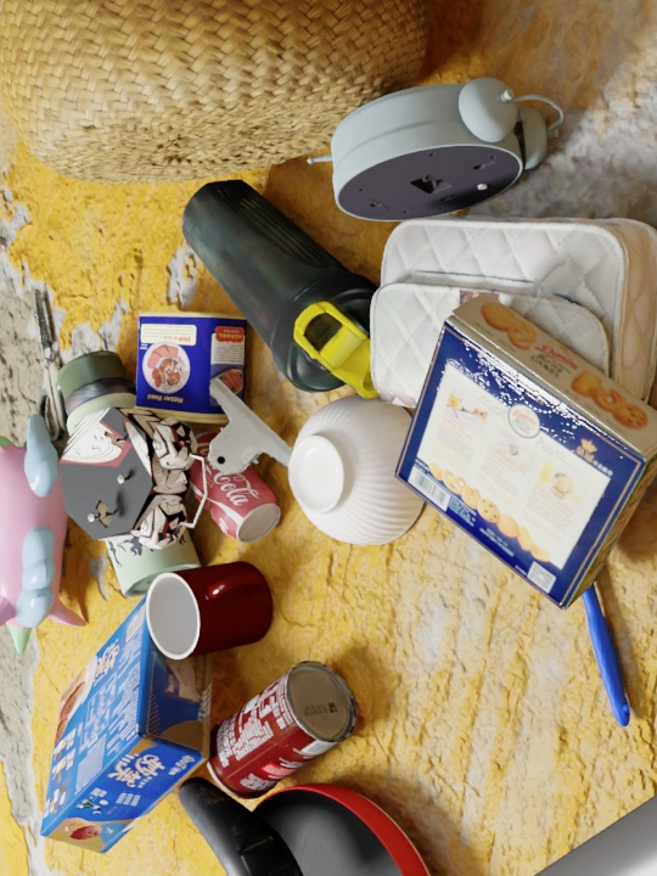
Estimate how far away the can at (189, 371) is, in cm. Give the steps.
Endpoints: (191, 312), (192, 423)
Physical size ≈ 9.7 cm
Size in pixels = √((192 − 191)² + (423 − 312)²) = 111 px
Focal length ≈ 1120 px
Depth = focal length × physical size ÷ size in pixels = 1120 × 9.7 ÷ 111 = 97.9 cm
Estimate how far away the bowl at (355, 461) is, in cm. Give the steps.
Endpoints: (355, 395), (355, 544)
Physical size ≈ 11.3 cm
Size in pixels = 544 − 395 = 149 px
Depth = focal length × physical size ÷ size in pixels = 1120 × 11.3 ÷ 149 = 84.9 cm
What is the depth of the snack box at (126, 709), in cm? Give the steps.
Endpoints: (205, 656), (50, 838)
Physical size ≈ 21.7 cm
Size in pixels = √((205 − 50)² + (838 − 656)²) = 239 px
Depth = focal length × physical size ÷ size in pixels = 1120 × 21.7 ÷ 239 = 101.7 cm
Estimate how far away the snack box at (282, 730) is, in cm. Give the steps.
Endpoints: (215, 781), (345, 681)
Physical size ≈ 13.3 cm
Size in pixels = √((345 − 215)² + (781 − 681)²) = 164 px
Depth = focal length × physical size ÷ size in pixels = 1120 × 13.3 ÷ 164 = 90.8 cm
